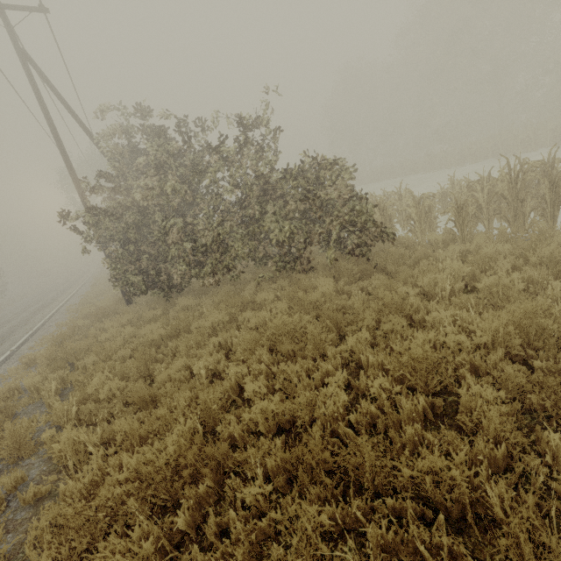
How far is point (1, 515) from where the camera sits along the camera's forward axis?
3.77 metres

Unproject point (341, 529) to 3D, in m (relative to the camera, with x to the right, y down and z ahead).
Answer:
(0.56, 2.28, 2.56)

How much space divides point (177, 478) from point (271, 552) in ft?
4.07

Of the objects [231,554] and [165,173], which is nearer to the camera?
[231,554]

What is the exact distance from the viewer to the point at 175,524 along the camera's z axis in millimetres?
2887

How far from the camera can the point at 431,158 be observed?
27.4 m

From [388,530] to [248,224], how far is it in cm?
822

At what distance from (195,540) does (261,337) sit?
289cm

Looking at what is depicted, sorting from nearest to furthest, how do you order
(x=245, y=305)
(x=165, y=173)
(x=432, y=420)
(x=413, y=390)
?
1. (x=432, y=420)
2. (x=413, y=390)
3. (x=245, y=305)
4. (x=165, y=173)

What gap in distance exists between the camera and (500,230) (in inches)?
245

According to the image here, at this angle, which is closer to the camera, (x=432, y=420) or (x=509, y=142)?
(x=432, y=420)

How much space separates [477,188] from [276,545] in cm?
991

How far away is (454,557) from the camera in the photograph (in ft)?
6.91

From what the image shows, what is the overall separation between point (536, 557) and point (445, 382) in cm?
147

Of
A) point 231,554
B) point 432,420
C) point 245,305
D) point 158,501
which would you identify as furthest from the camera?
point 245,305

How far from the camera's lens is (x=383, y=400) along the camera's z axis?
11.3 feet

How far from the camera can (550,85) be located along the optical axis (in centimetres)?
2356

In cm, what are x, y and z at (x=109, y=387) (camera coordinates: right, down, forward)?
(-342, 214, 560)

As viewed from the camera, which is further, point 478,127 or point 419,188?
point 478,127

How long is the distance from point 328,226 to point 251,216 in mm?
2301

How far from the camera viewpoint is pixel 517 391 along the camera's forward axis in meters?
3.12

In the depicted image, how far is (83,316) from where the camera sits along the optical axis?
13.1 metres

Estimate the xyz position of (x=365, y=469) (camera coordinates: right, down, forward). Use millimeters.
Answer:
(809, 1789, 2656)
